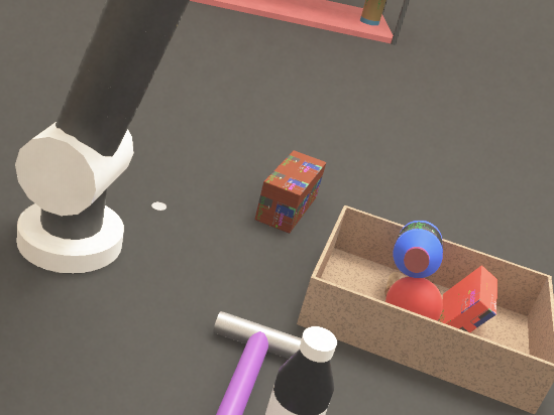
(1) Find the depth of the hammer seen at (x=246, y=366). (in cm)
Solution: 74.4
(2) Find the depth of the box seen at (x=290, y=191). (in cm)
Solution: 100.6
(3) Find the depth of the bottle seen at (x=302, y=389). (in cm)
Solution: 59.3
(4) Find the depth of the spot at (x=87, y=185). (in cm)
Solution: 78.1
(5) Find the depth of the spot at (x=295, y=173). (in cm)
Solution: 105.7
(6) Find the depth of the spot at (x=355, y=283). (in cm)
Solution: 96.0
